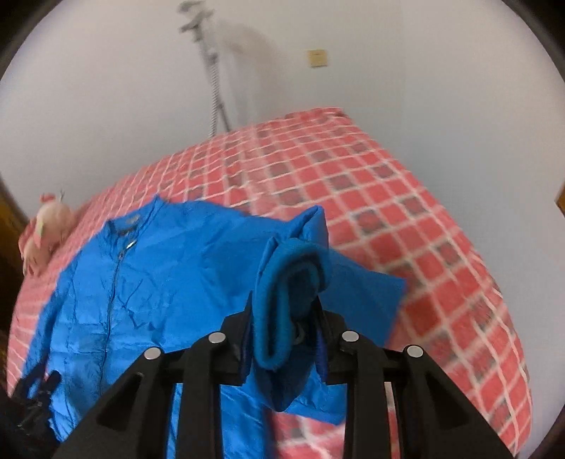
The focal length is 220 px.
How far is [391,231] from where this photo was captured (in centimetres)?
28.8

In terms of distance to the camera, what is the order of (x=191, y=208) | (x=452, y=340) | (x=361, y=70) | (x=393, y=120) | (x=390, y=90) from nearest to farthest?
(x=452, y=340), (x=191, y=208), (x=361, y=70), (x=390, y=90), (x=393, y=120)

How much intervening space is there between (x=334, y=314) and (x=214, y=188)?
0.40 meters

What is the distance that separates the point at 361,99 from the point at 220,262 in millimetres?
1114

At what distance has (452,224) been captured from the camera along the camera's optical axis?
0.895 ft

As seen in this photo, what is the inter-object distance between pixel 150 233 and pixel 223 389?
0.31 m

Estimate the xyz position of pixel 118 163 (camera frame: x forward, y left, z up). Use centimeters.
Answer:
(87.2, 89.2, 41.9)

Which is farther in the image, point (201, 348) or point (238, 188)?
point (238, 188)

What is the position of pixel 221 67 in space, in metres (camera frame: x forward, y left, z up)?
(0.697, 0.264, 0.756)

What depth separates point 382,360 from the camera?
0.211 ft

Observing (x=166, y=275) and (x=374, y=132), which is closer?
(x=166, y=275)

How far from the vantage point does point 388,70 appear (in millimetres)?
772

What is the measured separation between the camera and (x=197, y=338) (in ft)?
0.72

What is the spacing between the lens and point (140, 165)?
92.7 cm

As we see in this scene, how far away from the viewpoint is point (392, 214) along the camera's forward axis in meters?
0.31

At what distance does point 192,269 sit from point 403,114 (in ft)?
4.41

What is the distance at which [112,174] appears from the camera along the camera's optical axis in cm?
90.5

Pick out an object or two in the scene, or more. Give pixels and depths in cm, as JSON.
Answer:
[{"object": "pale wall switch plate", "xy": [317, 58], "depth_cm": 72.7}]
